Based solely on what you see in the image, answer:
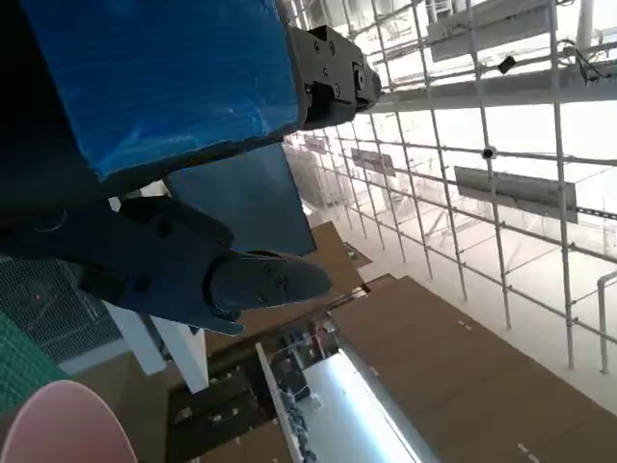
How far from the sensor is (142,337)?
1.029 meters

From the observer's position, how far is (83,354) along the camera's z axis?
125.7 centimetres

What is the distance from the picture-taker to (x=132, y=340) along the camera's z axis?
1021 mm

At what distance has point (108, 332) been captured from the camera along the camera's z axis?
1260mm

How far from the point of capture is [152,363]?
1059 mm

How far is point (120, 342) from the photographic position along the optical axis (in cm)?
128.4
